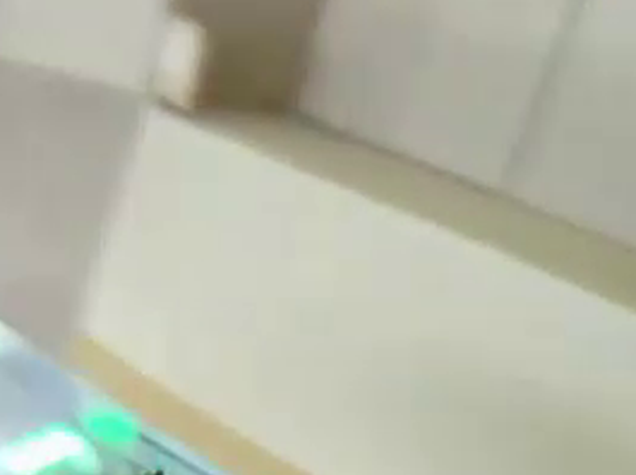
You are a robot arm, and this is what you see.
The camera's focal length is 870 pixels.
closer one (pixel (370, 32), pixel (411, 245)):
pixel (411, 245)
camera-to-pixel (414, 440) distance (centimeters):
29.0
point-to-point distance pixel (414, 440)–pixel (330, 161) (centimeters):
11.7
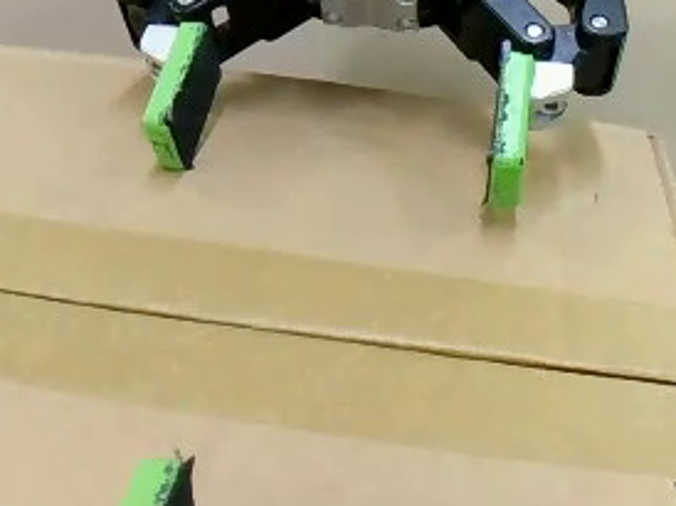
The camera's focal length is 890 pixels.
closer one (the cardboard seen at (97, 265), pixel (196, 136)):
cardboard seen at (97, 265)
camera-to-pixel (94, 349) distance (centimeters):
19.0
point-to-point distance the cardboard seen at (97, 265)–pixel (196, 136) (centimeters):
5.7
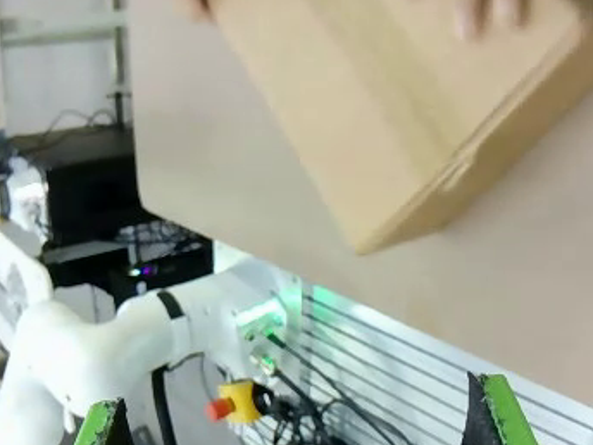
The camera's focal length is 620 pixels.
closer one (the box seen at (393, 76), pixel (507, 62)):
pixel (507, 62)
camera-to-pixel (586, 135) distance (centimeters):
43.2
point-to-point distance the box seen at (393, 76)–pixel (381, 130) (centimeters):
4.1
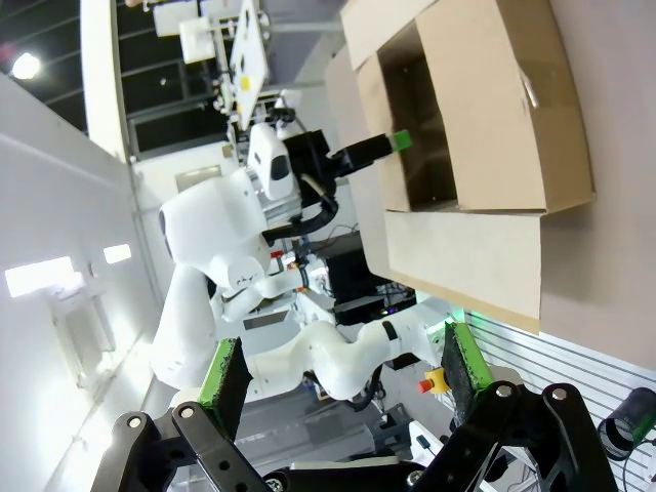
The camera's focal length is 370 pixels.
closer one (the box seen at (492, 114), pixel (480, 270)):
box seen at (492, 114)
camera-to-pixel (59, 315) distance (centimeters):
190.1
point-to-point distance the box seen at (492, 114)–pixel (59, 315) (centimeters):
247.1
